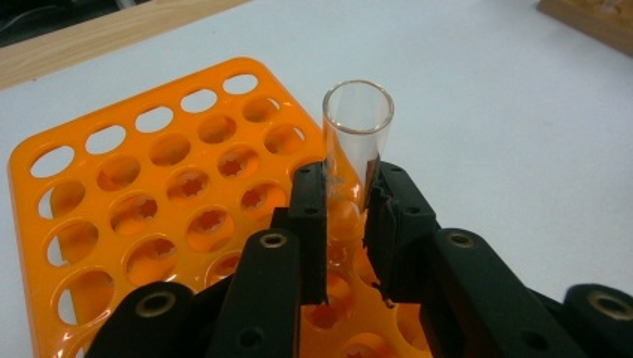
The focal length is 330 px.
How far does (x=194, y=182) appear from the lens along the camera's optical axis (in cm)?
13.8

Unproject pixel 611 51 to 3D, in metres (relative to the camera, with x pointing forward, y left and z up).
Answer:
(0.252, -0.231, 0.100)

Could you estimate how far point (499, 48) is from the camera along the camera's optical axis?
25.6 centimetres

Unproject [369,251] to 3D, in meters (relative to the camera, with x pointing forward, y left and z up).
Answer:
(0.092, -0.015, -0.020)

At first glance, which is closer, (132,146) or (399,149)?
(132,146)

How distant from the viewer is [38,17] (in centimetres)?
136.6

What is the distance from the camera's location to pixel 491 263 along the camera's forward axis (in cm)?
6.3

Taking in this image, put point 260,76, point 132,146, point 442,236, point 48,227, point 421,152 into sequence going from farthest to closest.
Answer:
point 421,152
point 260,76
point 132,146
point 48,227
point 442,236

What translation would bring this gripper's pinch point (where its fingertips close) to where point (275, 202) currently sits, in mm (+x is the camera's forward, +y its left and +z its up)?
(16, 26, -2)

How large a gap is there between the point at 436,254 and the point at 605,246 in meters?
0.16

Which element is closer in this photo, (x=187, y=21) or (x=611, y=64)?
(x=611, y=64)

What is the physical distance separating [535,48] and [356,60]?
0.473 feet

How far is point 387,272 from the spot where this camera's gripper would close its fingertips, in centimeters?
3.8

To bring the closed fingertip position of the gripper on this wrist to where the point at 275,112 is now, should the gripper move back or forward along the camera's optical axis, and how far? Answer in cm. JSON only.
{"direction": "forward", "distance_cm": 4.4}

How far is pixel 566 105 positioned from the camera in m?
0.22

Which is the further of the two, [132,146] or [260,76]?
[260,76]

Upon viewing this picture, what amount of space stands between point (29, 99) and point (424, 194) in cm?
27.5

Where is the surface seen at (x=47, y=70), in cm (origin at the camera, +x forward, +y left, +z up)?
(26.8, 22.5, 9.1)

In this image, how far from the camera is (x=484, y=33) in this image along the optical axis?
0.27 meters

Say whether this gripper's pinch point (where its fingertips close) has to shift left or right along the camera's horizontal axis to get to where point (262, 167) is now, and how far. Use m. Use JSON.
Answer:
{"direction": "left", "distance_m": 0.033}

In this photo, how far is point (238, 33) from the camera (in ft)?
0.88

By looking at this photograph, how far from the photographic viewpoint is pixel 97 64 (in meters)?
0.25

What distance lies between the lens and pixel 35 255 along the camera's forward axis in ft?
0.38

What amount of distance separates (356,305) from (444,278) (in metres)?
0.05

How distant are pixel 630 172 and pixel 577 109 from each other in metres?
0.05

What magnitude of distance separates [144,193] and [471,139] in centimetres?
18.7

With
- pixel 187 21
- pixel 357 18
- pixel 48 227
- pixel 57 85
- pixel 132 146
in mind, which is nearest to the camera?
pixel 48 227
